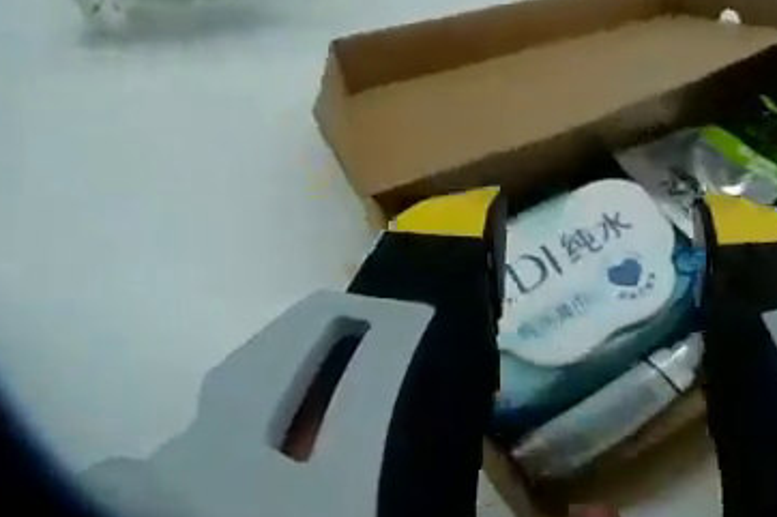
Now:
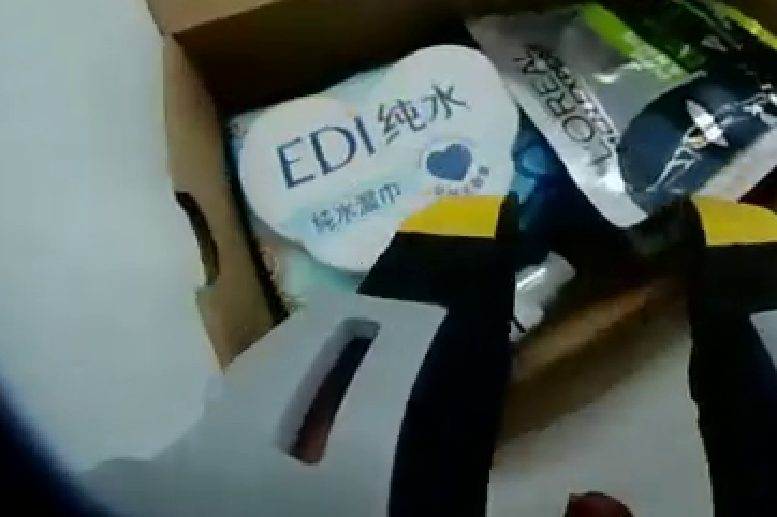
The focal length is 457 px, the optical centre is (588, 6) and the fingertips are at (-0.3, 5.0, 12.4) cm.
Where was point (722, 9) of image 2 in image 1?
out of view
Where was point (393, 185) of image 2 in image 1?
[582, 296]
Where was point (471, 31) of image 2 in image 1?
[619, 162]
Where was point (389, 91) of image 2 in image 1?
[567, 222]
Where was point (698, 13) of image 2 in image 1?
out of view
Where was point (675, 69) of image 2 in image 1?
out of view
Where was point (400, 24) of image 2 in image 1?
[557, 160]
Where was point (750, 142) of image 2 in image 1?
out of view
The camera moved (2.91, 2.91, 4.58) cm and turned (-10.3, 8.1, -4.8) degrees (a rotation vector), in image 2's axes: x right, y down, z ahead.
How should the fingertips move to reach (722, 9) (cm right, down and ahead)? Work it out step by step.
Match in image 1: out of view, so can't triangulate
Depth by eye: about 25.6 cm
Right of the camera: about 7.7 cm
Down from the camera: about 0.2 cm
Offset = (right, down, depth) - fingertips = (7.7, 0.2, 25.6) - (-0.3, 5.0, 12.4) = (8.0, -4.8, 13.2) cm
Between the fingers? no
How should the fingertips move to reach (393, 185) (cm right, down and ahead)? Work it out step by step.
Match in image 1: (582, 296)
Lens distortion: too large to triangulate
Depth by eye: about 13.2 cm
Right of the camera: about -6.4 cm
Down from the camera: about 5.9 cm
Offset = (right, down, depth) - fingertips = (-6.4, 5.9, 13.2) - (-0.3, 5.0, 12.4) = (-6.1, 0.9, 0.8) cm
Between the fingers? no
